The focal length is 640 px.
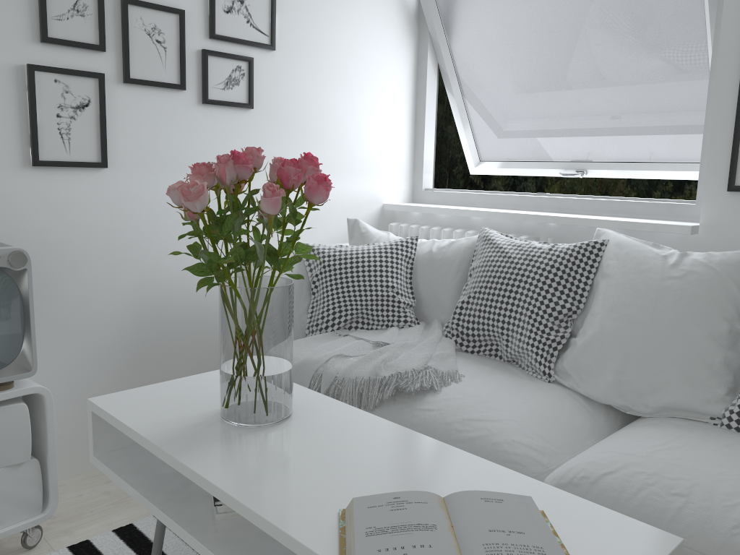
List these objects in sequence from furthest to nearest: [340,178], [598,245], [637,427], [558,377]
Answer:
[340,178], [598,245], [558,377], [637,427]

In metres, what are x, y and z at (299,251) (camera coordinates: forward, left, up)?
(1.33, 0.15, 0.05)

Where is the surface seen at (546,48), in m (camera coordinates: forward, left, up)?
(2.78, -0.77, 1.00)

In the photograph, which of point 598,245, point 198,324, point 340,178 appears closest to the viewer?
point 598,245

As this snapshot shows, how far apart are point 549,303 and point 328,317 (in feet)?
2.60

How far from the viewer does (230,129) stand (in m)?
2.48

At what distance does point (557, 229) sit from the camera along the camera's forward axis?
8.38ft

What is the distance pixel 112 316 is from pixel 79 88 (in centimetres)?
77

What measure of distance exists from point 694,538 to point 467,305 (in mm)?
1110

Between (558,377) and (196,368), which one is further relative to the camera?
(196,368)

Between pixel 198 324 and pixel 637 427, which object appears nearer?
pixel 637 427

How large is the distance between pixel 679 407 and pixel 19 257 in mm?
1754

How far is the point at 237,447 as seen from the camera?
1.28 m

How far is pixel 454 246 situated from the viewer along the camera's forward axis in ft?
8.08

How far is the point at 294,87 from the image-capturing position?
2659 millimetres

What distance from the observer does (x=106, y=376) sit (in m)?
2.26

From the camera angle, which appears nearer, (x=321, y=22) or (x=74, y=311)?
(x=74, y=311)

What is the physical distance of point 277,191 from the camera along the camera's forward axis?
1.22 metres

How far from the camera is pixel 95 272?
218 centimetres

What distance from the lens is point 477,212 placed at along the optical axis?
273 cm

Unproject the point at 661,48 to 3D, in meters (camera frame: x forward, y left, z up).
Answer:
(2.47, -1.12, 0.88)

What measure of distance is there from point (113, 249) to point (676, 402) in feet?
5.98

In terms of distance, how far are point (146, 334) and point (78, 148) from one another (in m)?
0.69
